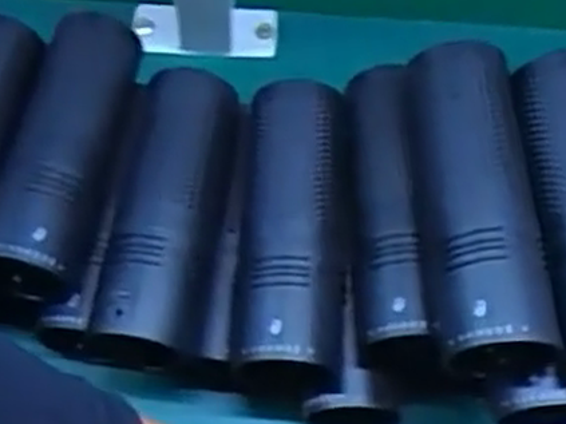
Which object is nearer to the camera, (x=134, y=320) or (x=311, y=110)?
(x=134, y=320)

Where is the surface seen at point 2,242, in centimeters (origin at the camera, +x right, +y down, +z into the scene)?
(-14.1, 1.5, 48.3)

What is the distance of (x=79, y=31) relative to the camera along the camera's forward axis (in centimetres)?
56.8

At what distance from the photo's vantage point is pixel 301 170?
519 mm

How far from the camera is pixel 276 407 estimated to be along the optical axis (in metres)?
0.548

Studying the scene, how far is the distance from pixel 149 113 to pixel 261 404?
0.178m

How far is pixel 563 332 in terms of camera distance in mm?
436

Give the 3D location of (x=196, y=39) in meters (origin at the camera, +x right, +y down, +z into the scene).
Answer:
(-0.064, -0.126, 0.702)

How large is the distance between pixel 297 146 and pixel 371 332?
0.359ft

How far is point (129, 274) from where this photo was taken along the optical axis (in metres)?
0.492

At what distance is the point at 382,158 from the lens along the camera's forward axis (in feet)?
1.701

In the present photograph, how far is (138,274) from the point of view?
49.3 centimetres

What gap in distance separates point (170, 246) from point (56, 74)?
0.459 ft

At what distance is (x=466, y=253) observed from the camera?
0.449 meters

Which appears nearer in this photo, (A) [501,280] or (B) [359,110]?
(A) [501,280]

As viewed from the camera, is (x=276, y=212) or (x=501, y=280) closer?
(x=501, y=280)

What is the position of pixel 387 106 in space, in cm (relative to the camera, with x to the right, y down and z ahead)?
(5.7, -5.8, 52.8)

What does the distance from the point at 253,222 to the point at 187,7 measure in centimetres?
23.9

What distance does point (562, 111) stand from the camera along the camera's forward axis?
0.488 metres

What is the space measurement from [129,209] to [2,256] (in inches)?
2.81

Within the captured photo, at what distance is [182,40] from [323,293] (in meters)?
0.278
